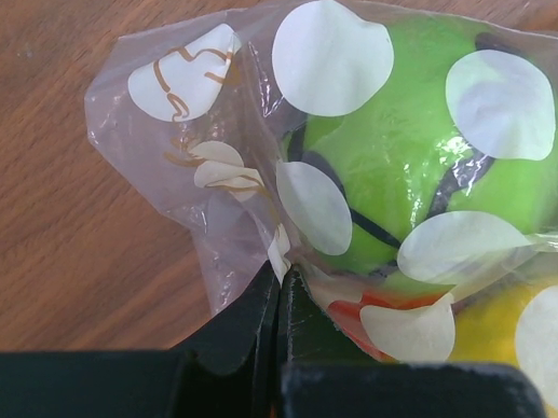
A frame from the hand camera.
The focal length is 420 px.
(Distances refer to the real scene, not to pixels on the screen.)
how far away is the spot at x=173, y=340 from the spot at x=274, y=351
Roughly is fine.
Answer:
~14 centimeters
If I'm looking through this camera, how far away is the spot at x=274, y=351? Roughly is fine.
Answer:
Roughly 8 centimeters from the viewpoint.
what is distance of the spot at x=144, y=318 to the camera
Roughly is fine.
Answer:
Depth: 20 centimeters.
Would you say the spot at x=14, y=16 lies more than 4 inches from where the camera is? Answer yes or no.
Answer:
Yes.
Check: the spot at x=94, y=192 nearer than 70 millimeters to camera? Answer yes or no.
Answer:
No.
